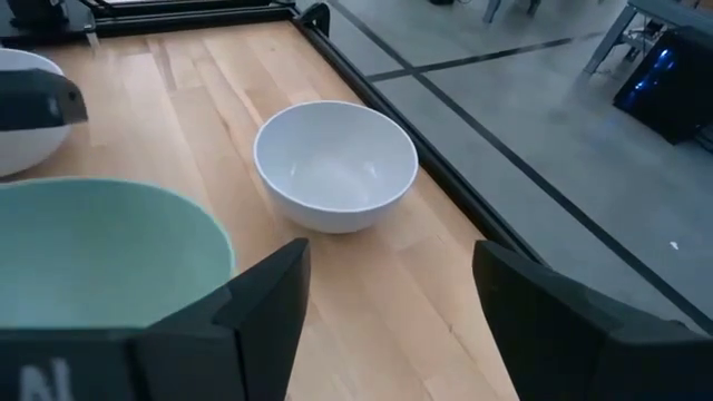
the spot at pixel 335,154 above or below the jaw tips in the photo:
above
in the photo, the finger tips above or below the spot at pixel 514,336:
above
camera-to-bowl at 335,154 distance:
16.1 in
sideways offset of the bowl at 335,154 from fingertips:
1.3 in to the left
